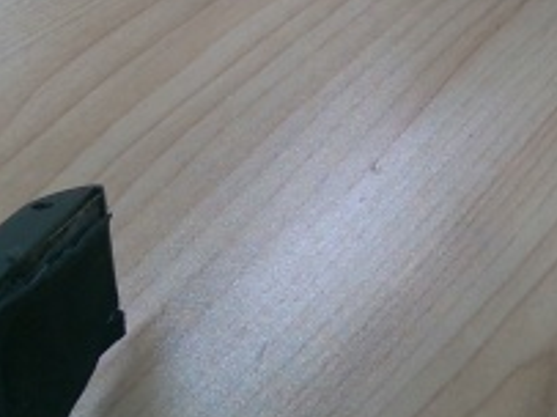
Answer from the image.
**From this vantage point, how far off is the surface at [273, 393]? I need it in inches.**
4.4 in.

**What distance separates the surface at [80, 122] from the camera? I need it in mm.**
Roughly 144 mm.

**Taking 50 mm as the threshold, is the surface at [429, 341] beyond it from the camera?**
Yes.

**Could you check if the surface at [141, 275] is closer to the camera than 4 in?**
No.

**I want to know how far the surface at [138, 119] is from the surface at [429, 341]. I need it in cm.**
Close to 8.4 cm.

